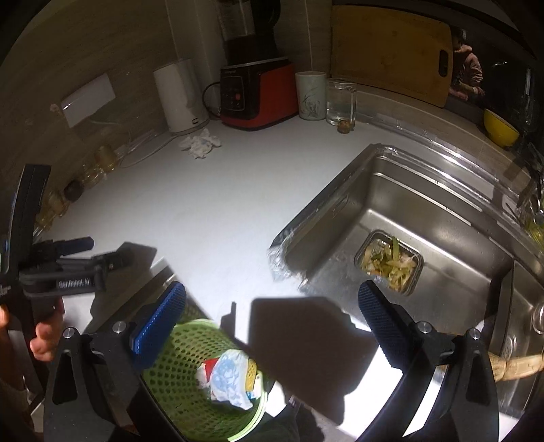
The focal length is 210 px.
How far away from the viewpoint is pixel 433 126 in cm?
36.5

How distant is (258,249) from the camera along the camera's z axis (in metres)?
0.274

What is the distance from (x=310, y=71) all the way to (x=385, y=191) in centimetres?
39.7

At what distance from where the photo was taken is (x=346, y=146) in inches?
16.60

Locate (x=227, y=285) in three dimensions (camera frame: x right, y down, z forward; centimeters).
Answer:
(-5.4, 7.4, 24.5)

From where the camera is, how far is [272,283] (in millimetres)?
240

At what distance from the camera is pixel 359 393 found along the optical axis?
0.143 meters

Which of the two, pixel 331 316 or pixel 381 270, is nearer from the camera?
pixel 331 316

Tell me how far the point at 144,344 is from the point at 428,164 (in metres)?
0.533

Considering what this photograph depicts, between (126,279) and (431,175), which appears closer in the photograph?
(126,279)

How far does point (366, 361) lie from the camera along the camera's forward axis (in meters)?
0.164

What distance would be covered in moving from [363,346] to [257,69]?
0.580m

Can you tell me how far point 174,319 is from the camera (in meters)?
0.091

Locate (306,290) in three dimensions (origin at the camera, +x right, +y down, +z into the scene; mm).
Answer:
(40, 75, 228)

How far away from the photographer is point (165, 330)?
8.0 cm

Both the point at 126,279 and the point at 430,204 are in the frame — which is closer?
the point at 126,279

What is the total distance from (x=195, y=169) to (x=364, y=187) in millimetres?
387
